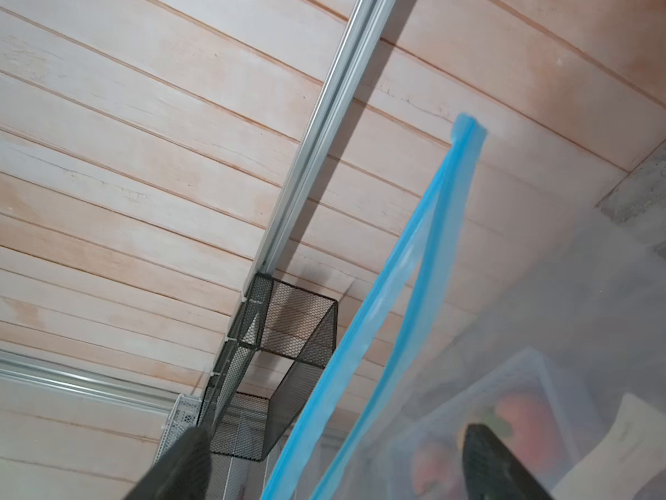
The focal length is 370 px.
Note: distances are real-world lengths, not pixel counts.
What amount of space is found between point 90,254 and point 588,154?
73.1cm

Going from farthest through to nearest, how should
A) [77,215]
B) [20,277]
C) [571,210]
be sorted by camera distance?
1. [20,277]
2. [77,215]
3. [571,210]

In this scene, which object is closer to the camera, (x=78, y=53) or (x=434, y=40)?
(x=434, y=40)

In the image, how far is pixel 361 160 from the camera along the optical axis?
476 mm

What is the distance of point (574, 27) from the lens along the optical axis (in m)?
0.36

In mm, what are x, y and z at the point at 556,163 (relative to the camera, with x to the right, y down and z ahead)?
(279, -102, 454)

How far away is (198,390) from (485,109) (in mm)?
784

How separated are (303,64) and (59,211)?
42.8 cm

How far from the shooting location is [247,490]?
74.8cm

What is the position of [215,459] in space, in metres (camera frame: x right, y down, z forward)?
(-0.232, 0.381, 0.751)

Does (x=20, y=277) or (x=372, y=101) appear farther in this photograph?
(x=20, y=277)

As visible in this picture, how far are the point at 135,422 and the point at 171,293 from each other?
1.126 ft

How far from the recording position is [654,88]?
0.39 meters

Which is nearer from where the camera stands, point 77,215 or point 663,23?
point 663,23

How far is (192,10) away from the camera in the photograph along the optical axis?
1.229 feet

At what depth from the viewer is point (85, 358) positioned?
0.79 m

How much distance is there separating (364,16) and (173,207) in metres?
0.36

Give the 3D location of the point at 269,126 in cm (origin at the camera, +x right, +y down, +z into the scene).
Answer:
(-7.8, -14.1, 45.0)

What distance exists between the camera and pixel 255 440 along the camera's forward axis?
747 mm

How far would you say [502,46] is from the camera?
14.75 inches

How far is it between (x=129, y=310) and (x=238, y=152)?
398 mm

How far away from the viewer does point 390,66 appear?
39.8cm

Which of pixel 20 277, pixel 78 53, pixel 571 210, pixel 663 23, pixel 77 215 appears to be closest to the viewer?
pixel 663 23
